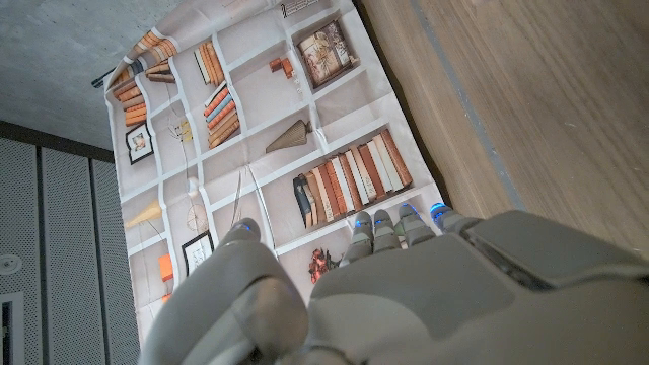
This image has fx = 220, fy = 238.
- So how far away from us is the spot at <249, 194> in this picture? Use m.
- 0.582 m.
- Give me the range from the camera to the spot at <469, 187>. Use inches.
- 13.7 in.
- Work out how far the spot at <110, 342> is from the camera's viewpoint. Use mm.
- 1075 mm.
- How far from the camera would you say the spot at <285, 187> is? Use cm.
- 56.0 cm.
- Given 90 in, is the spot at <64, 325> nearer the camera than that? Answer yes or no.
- Yes.
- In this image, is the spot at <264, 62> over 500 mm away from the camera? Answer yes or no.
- Yes.
